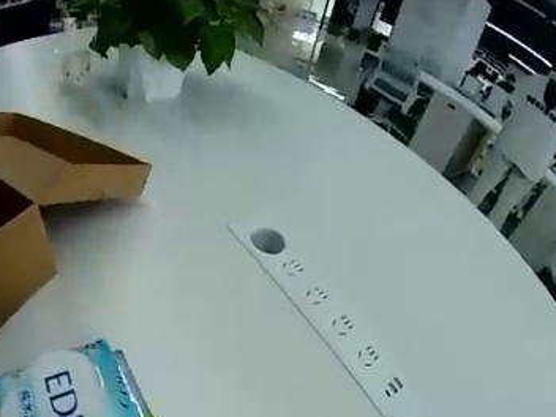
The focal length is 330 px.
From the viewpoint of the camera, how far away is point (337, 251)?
41.5 centimetres

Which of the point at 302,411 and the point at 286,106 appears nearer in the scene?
the point at 302,411

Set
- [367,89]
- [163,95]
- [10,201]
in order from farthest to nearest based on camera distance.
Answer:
[367,89], [163,95], [10,201]

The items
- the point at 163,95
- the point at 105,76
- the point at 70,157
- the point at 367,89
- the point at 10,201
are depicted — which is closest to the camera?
the point at 10,201

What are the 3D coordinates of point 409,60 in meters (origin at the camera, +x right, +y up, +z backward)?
(1.300, 1.467, -2.827)

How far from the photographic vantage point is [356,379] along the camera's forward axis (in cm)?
28.2

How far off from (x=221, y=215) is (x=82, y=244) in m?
0.168

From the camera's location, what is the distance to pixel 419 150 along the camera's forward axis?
2889mm

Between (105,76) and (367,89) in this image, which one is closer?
(105,76)

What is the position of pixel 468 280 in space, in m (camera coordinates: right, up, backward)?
(0.317, -0.094, -0.478)

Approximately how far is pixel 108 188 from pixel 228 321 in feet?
0.582

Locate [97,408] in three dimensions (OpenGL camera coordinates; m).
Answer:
(-0.100, -0.110, -0.142)

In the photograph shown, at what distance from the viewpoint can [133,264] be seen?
30.9 cm

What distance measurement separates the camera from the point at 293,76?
3.508 ft

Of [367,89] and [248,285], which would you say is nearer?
[248,285]

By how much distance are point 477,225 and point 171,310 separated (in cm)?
66.4

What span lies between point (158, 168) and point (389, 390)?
401mm

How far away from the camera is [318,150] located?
0.632 meters

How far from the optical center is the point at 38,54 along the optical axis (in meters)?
0.903

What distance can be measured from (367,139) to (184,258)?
583 mm

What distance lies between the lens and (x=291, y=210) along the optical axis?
1.486 feet

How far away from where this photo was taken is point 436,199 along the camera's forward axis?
2.153 ft

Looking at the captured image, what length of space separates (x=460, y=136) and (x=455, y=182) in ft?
2.141
